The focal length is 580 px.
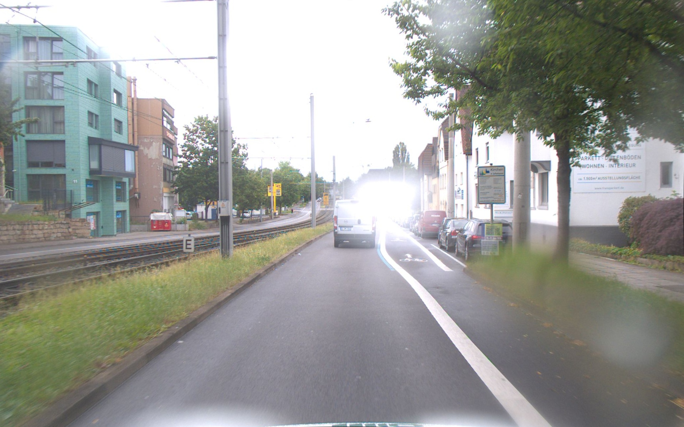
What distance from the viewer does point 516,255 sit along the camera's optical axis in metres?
16.6

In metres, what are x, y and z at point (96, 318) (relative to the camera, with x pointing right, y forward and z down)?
(-2.98, 6.83, 1.23)

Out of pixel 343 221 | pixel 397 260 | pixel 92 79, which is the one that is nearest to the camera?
pixel 397 260

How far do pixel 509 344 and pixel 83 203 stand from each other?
51.4m

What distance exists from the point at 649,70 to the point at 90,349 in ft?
25.1

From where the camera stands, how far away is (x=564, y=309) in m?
8.49

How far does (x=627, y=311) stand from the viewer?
762cm

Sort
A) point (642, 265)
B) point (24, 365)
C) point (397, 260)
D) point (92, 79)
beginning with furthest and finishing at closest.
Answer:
point (92, 79) > point (397, 260) > point (642, 265) > point (24, 365)

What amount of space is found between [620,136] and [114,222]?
5484cm

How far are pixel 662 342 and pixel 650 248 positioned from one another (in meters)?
12.2

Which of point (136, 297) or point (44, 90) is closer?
point (136, 297)

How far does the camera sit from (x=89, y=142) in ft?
176

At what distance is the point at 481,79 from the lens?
35.8 ft

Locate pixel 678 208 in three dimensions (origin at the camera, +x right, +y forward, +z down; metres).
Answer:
(9.53, 16.54, -0.03)

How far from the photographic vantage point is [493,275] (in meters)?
13.1

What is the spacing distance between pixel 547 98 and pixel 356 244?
17739 millimetres

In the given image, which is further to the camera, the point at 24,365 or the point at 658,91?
the point at 658,91

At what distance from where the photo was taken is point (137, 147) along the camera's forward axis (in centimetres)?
7365

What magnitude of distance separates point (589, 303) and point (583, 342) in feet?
5.78

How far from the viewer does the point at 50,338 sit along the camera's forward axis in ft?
18.2

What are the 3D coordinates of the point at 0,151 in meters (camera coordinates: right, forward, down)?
(-20.53, 33.99, -3.28)

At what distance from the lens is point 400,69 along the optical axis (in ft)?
38.3

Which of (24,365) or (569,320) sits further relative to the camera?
(569,320)
